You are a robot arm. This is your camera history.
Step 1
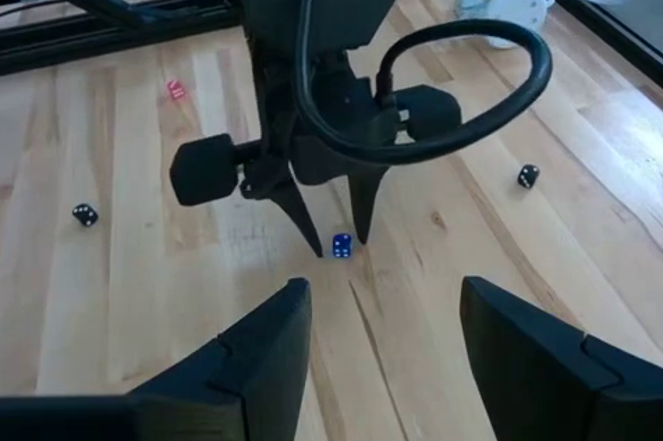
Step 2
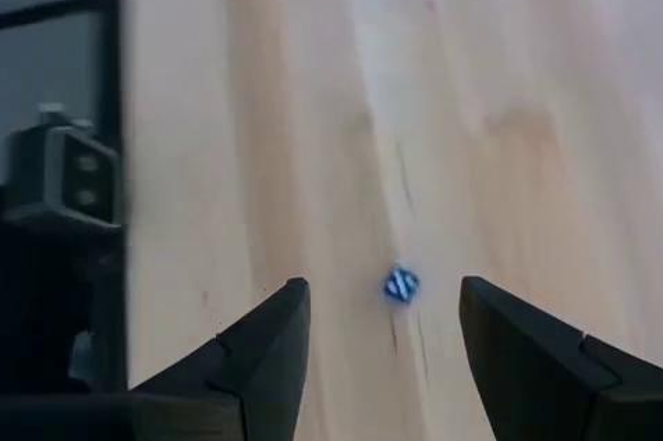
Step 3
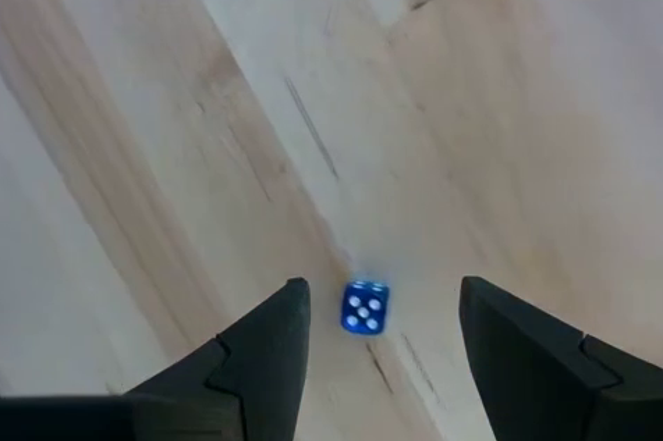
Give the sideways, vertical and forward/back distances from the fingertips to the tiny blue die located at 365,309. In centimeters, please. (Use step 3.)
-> left 0.7 cm / down 1.5 cm / forward 2.3 cm
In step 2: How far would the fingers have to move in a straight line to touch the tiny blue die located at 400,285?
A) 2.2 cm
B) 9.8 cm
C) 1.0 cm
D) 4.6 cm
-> B) 9.8 cm
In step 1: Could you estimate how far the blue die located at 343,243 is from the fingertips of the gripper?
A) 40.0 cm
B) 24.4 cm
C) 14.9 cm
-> B) 24.4 cm
